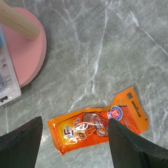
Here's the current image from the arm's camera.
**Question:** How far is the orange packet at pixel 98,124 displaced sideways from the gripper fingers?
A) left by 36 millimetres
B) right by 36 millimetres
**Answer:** B

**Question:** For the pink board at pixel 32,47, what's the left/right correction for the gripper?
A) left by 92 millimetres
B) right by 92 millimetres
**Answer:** A

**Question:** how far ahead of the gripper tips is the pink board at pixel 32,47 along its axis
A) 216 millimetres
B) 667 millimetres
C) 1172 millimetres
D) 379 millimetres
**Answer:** A

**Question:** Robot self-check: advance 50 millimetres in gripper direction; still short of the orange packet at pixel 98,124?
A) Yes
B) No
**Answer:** A

